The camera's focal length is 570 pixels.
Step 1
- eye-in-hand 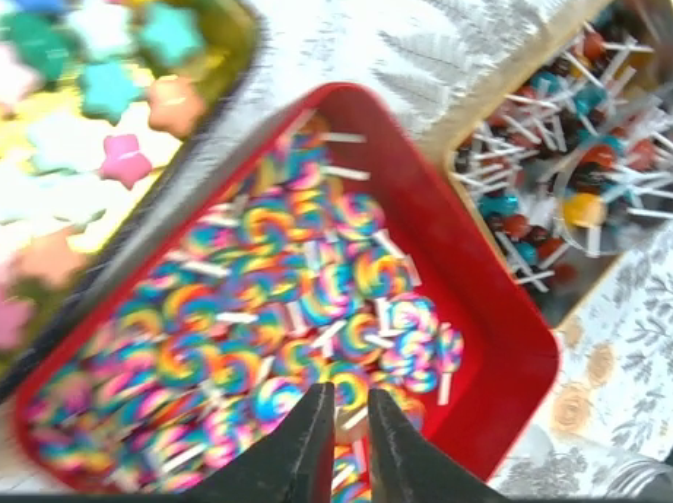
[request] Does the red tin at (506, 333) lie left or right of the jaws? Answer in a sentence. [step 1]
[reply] To center on the red tin at (506, 333), the arm must translate right.
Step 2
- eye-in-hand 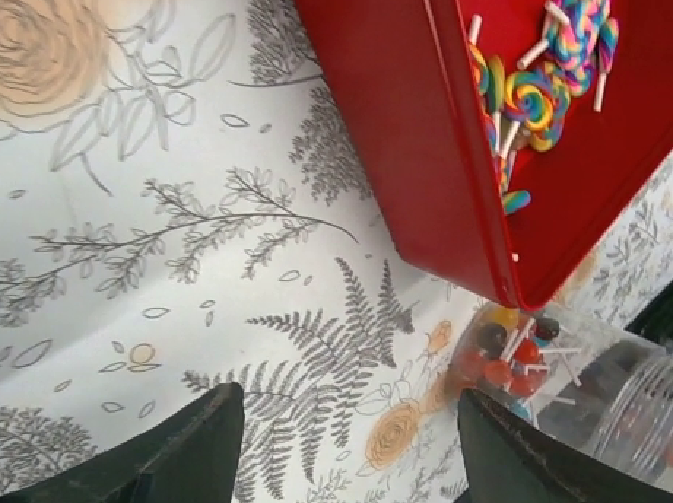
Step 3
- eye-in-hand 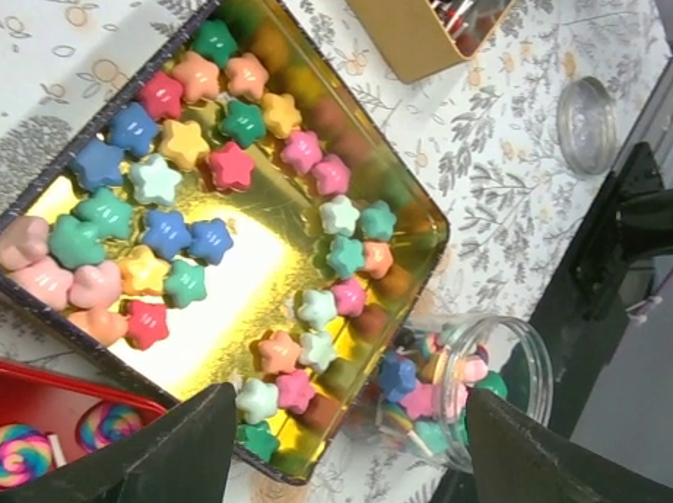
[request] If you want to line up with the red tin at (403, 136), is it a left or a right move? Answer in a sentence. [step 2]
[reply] The lateral correction needed for the red tin at (403, 136) is to the right.
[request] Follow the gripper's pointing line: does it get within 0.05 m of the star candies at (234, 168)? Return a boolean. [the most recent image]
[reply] false
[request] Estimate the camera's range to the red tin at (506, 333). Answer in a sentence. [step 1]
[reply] The camera is separated from the red tin at (506, 333) by 0.309 m.
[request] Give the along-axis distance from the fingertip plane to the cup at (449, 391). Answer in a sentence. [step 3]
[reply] The forward distance from the fingertips along the gripper's axis to the cup at (449, 391) is 0.081 m.
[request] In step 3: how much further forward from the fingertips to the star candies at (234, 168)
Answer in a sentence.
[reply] The forward distance from the fingertips along the gripper's axis to the star candies at (234, 168) is 0.159 m.
